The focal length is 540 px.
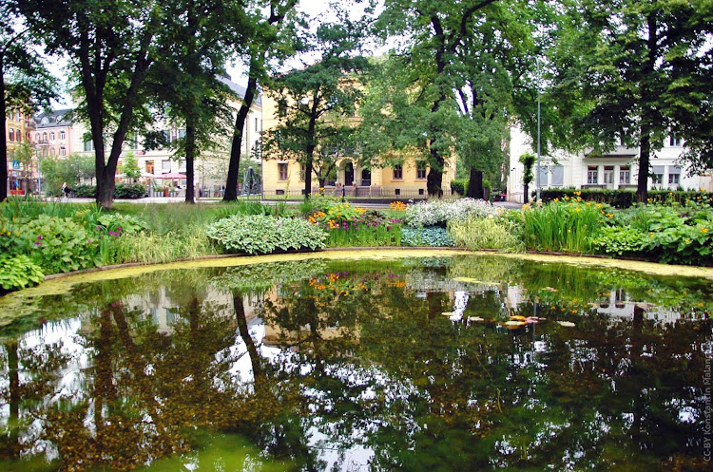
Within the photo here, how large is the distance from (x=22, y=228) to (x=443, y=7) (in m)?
19.5

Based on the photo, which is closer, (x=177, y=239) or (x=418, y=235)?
(x=177, y=239)

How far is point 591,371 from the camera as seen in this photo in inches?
177

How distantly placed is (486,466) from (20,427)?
9.94ft

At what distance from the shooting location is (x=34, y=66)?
819 inches

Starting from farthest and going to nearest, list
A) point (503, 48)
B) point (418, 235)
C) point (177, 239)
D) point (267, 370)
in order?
point (503, 48) > point (418, 235) > point (177, 239) > point (267, 370)

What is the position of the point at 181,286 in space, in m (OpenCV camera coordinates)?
(-2.81, 0.81, 8.58)

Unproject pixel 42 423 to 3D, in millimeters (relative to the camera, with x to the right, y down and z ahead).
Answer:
(-2133, 1272, 3635)

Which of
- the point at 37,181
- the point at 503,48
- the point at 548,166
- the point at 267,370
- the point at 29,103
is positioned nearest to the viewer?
the point at 267,370

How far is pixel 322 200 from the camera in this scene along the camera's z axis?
1418 cm

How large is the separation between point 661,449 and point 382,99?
22560 millimetres

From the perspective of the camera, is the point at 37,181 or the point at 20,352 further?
the point at 37,181

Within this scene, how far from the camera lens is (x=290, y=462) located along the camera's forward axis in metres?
3.15

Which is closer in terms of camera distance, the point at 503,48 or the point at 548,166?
the point at 503,48

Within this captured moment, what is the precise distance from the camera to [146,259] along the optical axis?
1091 cm

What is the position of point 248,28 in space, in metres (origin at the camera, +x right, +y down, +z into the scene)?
(-3.66, -7.06, 18.16)

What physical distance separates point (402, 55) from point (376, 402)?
23.9 meters

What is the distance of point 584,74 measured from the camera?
2323 centimetres

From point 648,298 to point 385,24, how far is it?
63.1 feet

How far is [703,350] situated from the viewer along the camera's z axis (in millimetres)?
5055

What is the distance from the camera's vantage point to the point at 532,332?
570 cm

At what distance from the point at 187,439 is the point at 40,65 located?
21.6 m

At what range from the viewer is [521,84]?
86.8ft
